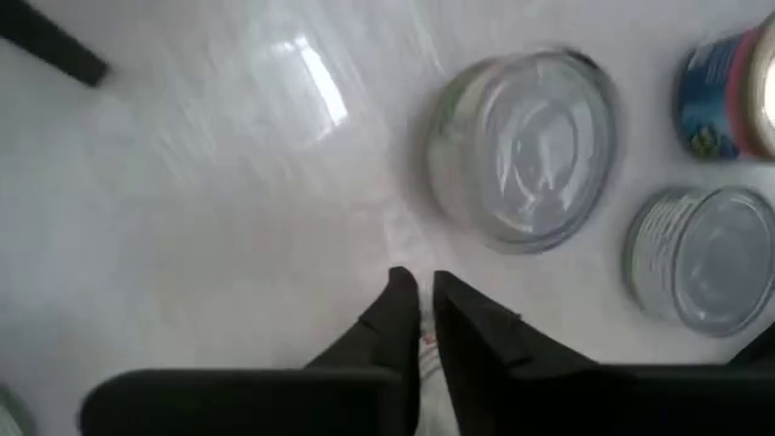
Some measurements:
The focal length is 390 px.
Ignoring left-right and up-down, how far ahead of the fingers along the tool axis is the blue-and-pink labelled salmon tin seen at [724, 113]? 110 millimeters
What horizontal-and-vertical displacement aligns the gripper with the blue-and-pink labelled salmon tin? Right by 159 millimeters; up by 38 millimeters
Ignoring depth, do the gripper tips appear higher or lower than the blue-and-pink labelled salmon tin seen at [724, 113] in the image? Lower
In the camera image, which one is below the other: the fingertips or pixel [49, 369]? Pixel [49, 369]
